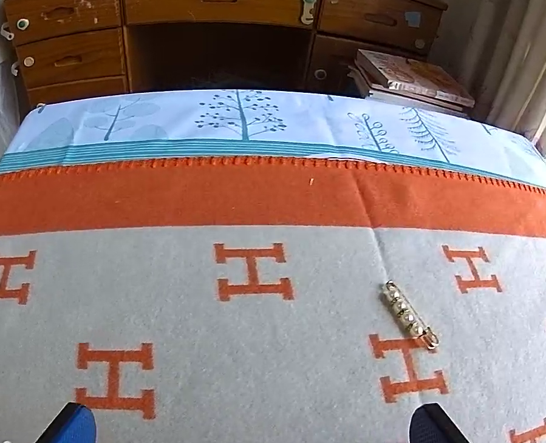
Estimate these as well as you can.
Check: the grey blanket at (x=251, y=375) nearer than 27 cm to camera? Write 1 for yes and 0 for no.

1

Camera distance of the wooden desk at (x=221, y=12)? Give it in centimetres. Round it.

Roughly 85 cm.

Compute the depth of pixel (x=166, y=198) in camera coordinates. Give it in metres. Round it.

Roughly 0.27 m.

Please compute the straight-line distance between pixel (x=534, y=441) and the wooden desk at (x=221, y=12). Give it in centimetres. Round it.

Roughly 101 cm.

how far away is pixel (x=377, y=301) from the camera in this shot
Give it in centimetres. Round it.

Roughly 23 cm.

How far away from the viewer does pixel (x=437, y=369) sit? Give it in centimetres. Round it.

Roughly 20 cm.

